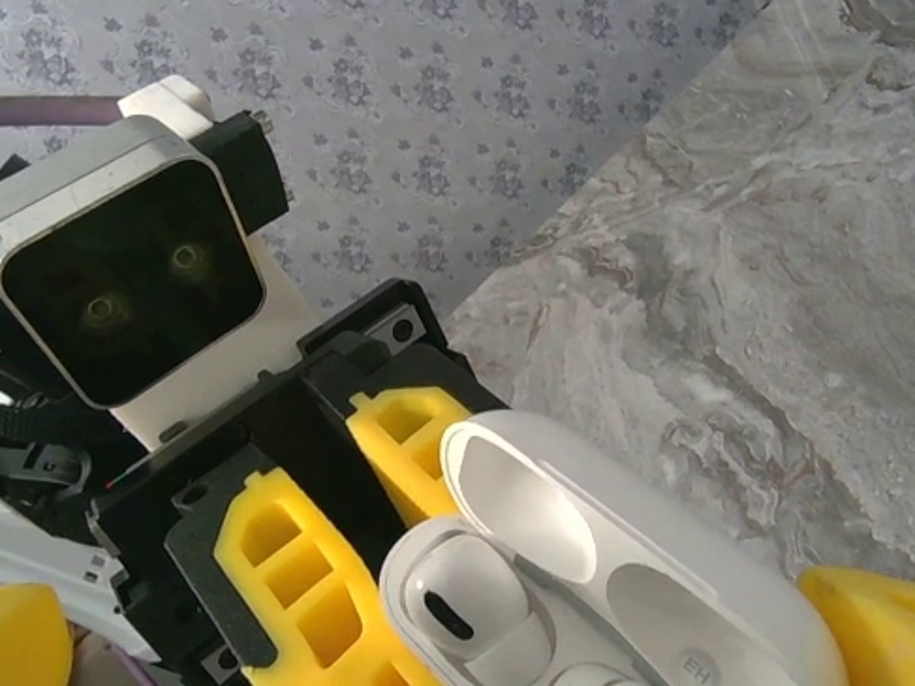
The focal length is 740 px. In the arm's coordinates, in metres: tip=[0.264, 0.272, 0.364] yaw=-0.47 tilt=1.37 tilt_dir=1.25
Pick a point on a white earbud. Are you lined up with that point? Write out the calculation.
White earbud: at (463, 594)
Going straight down, the gripper lands at: (460, 635)
Error right in the image ≈ 0.002 m
Error up in the image ≈ 0.004 m
Image right, in the arm's axes = (cos(yaw), sin(yaw)) = (cos(-0.47), sin(-0.47)) = (0.892, -0.453)
Image up, in the arm's axes = (-sin(yaw), cos(yaw)) = (0.453, 0.892)
Move = error right · image right + error up · image up = 0.002 · (0.892, -0.453) + 0.004 · (0.453, 0.892) = (0.004, 0.003) m
Goal = tip + move = (0.264, 0.272) + (0.004, 0.003) = (0.268, 0.275) m
Length of the move = √(0.004² + 0.003²) = 0.005 m
Lined up (within 0.02 m)? 0.005 < 0.02, so yes
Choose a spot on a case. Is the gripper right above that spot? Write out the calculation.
Case: at (637, 587)
Going straight down, the gripper lands at: (460, 635)
Error right in the image ≈ 0.023 m
Error up in the image ≈ 0.001 m
Image right, in the arm's axes = (cos(yaw), sin(yaw)) = (cos(-0.47), sin(-0.47)) = (0.892, -0.453)
Image up, in the arm's axes = (-sin(yaw), cos(yaw)) = (0.453, 0.892)
Move = error right · image right + error up · image up = 0.023 · (0.892, -0.453) + 0.001 · (0.453, 0.892) = (0.021, -0.010) m
Goal = tip + move = (0.264, 0.272) + (0.021, -0.010) = (0.285, 0.262) m
Length of the move = √(0.021² + (-0.010)²) = 0.023 m
Lined up (within 0.02 m)? 0.023 ≥ 0.02, so no
